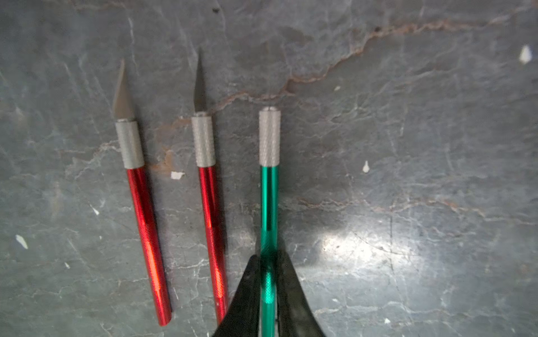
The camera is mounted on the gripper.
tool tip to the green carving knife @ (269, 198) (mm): 38
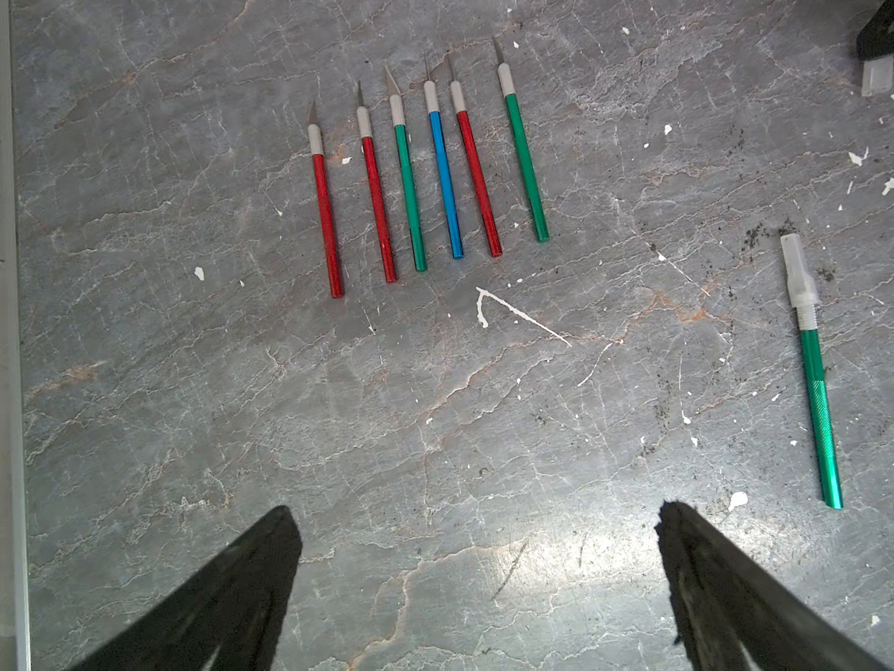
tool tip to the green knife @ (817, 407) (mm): 227
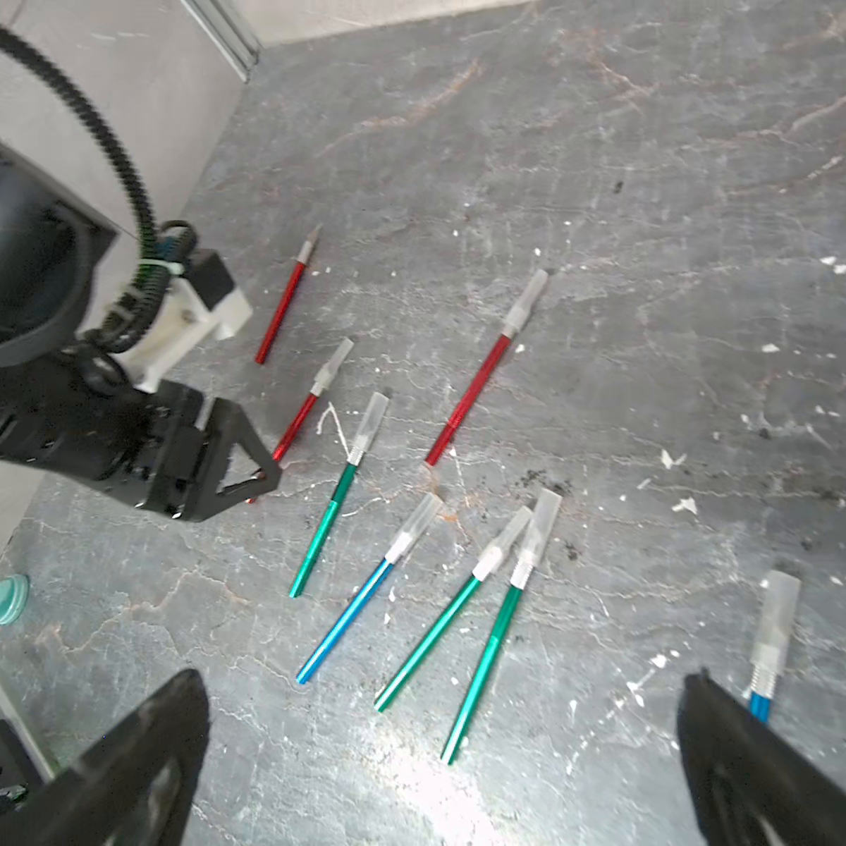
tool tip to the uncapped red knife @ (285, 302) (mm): 388
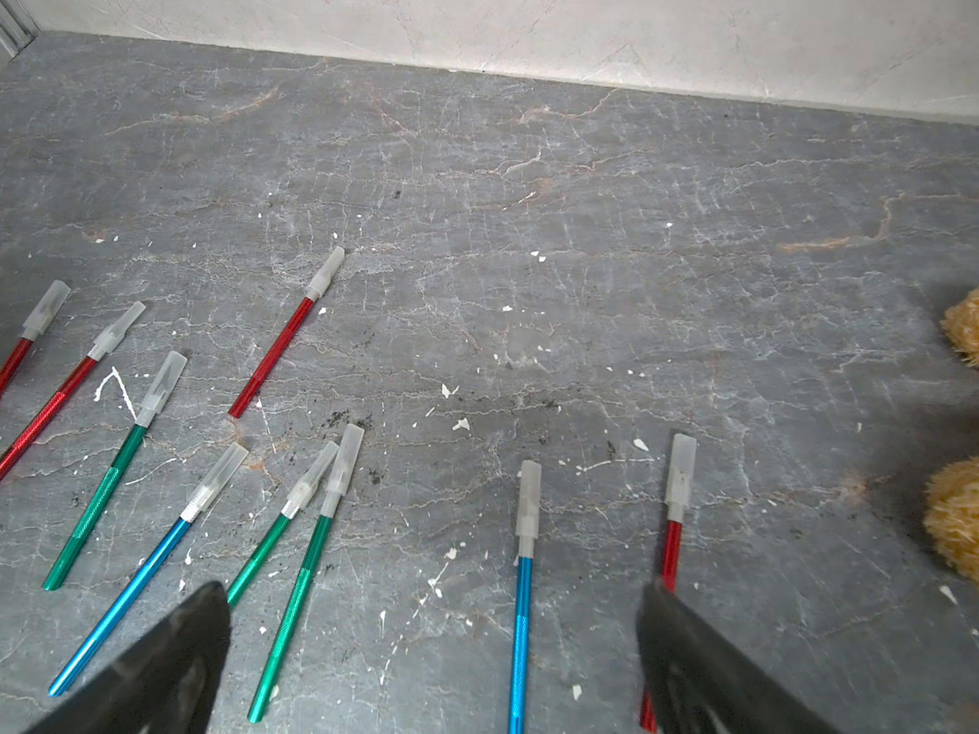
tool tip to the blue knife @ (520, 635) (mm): 146
